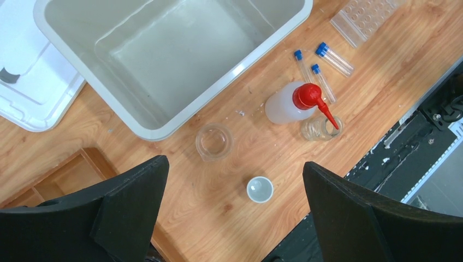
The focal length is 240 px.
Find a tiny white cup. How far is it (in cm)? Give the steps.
Position in the image: (259, 188)
Edges: (260, 176), (260, 203)
Size in pixels = 203 - 176 = 27 px
Physical size: about 4.5 cm
Distance = focal length * physical size / size in pixels = 240 * 4.5 / 27 = 40.0 cm
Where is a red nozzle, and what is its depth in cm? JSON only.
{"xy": [307, 99], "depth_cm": 30.3}
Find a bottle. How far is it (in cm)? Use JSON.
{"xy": [290, 106], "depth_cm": 33.5}
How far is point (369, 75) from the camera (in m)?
0.472
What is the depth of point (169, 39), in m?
0.421
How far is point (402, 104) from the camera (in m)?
0.478
